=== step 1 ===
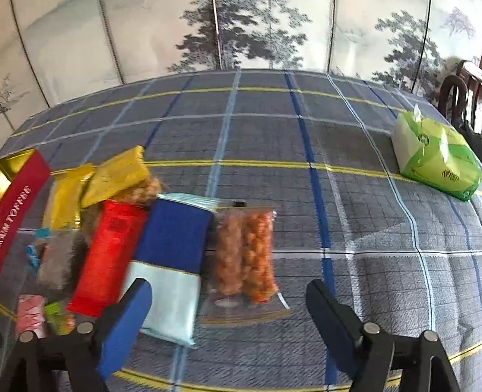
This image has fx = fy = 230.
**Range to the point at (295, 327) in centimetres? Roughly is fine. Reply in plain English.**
Roughly 14 centimeters from the viewpoint.

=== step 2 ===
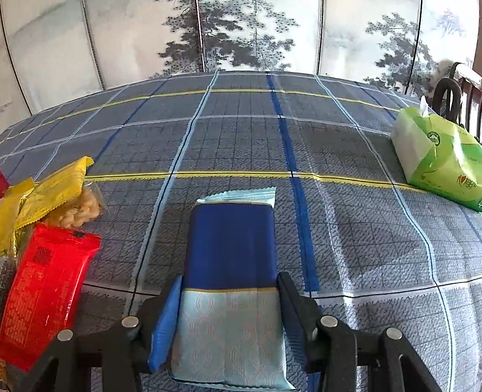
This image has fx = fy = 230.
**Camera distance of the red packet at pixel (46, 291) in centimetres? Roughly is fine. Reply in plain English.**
About 9 centimeters from the camera.

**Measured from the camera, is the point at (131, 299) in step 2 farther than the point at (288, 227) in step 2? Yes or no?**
no

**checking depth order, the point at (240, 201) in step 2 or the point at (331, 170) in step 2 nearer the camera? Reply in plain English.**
It looks like the point at (240, 201) in step 2 is nearer.

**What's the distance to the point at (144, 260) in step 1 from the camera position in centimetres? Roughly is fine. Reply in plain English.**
It's roughly 15 centimeters from the lens.

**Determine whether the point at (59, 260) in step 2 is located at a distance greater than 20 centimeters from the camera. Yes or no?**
no

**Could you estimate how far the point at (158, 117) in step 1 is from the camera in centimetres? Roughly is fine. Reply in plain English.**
The point at (158, 117) in step 1 sits about 34 centimeters away.

